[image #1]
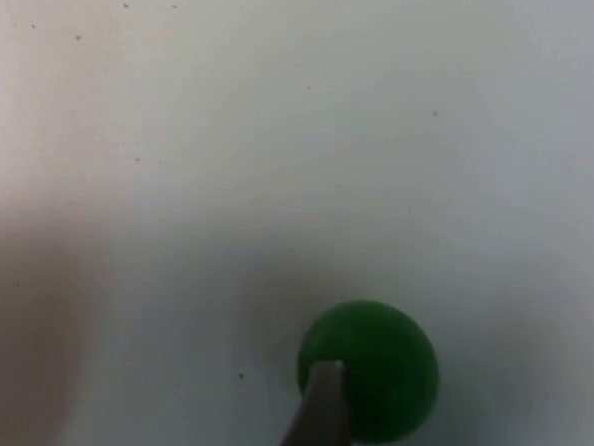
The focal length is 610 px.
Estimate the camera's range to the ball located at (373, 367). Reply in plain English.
7.4 inches, roughly.
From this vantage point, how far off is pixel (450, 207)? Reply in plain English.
The depth is 9.0 inches.
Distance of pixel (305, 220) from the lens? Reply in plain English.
Roughly 9.1 inches from the viewpoint.
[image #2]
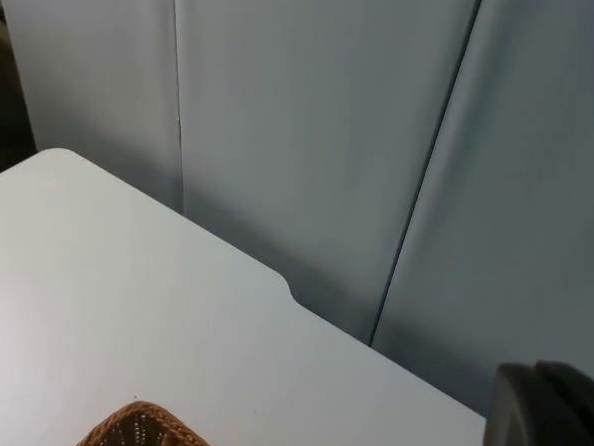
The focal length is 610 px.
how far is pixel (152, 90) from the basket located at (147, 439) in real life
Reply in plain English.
I get 20.5 inches.
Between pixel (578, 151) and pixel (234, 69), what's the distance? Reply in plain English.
Looks like 17.2 inches.
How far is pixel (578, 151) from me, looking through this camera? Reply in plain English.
It's 22.5 inches away.
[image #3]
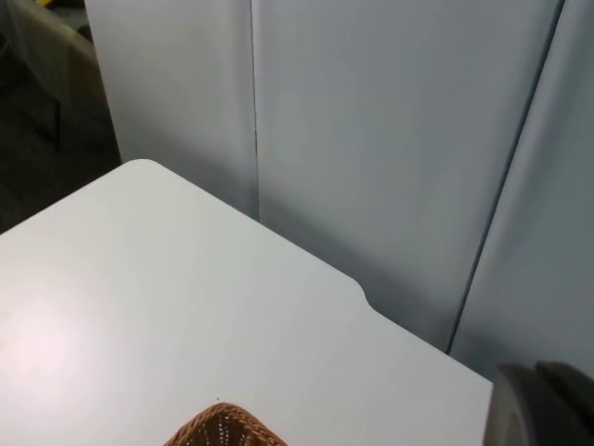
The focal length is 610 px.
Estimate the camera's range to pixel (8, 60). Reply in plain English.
About 111.4 inches from the camera.
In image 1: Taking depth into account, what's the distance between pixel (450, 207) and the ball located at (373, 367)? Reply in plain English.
Roughly 2.9 inches.
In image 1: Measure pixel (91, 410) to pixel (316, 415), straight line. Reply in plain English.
6.1 inches
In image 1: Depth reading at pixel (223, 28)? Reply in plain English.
The camera is 9.8 inches from pixel (223, 28).
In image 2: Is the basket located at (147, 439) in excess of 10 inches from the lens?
Yes
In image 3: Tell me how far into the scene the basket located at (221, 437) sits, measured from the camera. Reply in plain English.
It's 27.4 inches away.
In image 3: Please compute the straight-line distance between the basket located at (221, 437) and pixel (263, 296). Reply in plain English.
Somewhere around 9.2 inches.
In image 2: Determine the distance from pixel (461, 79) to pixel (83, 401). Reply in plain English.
About 21.9 inches, straight-line.
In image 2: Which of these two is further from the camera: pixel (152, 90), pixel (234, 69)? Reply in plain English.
The more distant is pixel (152, 90).
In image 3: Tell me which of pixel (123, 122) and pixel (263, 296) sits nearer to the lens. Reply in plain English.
Pixel (263, 296), it seems.
